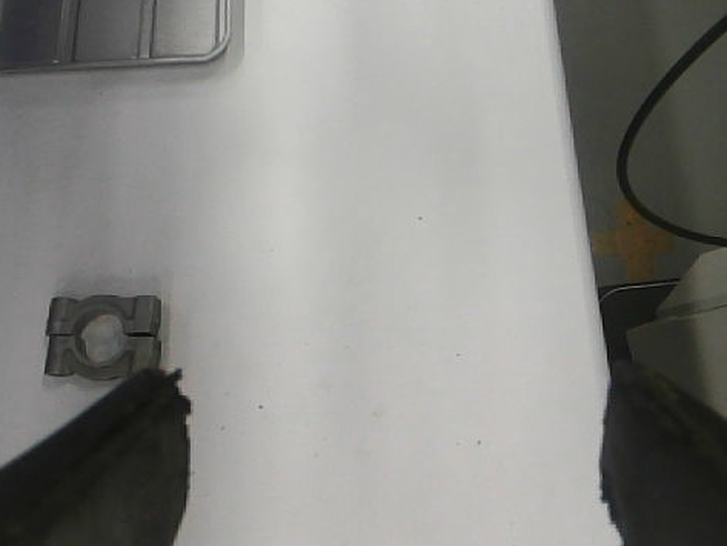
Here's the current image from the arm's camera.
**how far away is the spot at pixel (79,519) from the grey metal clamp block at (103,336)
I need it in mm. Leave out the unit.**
302

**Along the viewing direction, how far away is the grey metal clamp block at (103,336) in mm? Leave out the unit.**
373

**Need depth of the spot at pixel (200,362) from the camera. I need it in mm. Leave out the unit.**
370

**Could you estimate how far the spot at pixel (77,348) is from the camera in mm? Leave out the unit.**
366

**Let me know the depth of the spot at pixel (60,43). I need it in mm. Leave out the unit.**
425

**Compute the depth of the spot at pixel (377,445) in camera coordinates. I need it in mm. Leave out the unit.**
352

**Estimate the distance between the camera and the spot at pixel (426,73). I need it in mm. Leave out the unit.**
406

